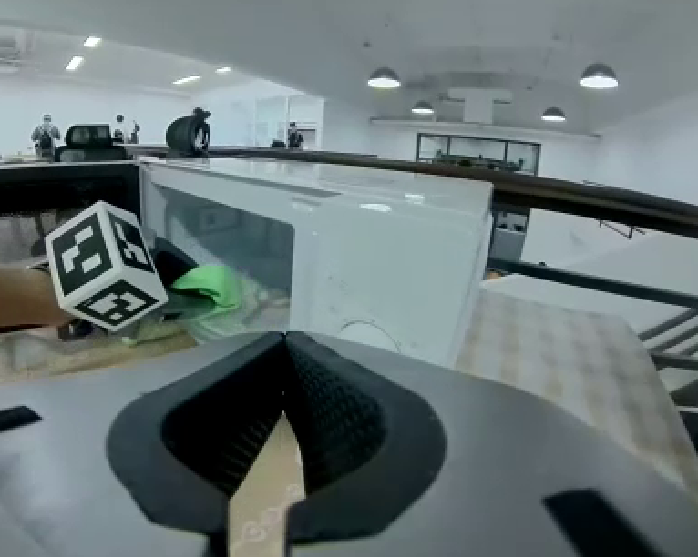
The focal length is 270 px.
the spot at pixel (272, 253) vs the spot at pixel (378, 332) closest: the spot at pixel (378, 332)
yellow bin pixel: yellow bin not found
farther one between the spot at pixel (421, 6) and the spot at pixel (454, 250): the spot at pixel (421, 6)
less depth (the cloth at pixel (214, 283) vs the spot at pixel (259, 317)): the cloth at pixel (214, 283)
